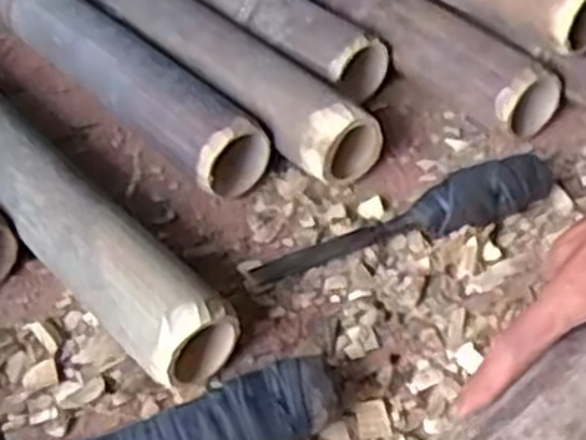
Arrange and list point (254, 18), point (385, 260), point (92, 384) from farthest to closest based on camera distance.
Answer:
point (254, 18) > point (385, 260) > point (92, 384)

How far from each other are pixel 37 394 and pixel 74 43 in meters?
0.28

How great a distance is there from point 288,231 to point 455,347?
5.32 inches

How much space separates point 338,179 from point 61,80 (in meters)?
0.26

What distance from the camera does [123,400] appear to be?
536 millimetres

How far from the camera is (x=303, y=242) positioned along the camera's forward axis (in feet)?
2.03

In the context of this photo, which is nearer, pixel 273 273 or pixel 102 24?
pixel 273 273

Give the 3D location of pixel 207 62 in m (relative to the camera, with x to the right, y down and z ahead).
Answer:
(-0.061, -0.113, 0.678)

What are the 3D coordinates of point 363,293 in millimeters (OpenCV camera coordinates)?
(43, 45, 589)

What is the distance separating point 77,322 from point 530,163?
302 mm

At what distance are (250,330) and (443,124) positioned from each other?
0.719 ft

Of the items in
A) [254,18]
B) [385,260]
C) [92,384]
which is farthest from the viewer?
[254,18]

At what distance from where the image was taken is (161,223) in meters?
0.63

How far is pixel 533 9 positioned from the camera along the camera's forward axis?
0.62m

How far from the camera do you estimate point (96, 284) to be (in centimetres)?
53.8

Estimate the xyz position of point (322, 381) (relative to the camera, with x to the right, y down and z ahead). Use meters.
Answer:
(0.015, 0.085, 0.507)

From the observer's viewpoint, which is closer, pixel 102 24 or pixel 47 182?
pixel 47 182

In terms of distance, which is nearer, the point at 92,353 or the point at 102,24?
the point at 92,353

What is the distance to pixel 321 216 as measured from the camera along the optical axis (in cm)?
63.1

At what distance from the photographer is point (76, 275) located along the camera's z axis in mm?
551

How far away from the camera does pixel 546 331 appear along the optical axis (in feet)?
1.37

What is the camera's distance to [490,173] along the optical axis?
60.4 cm

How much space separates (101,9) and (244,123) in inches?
7.96
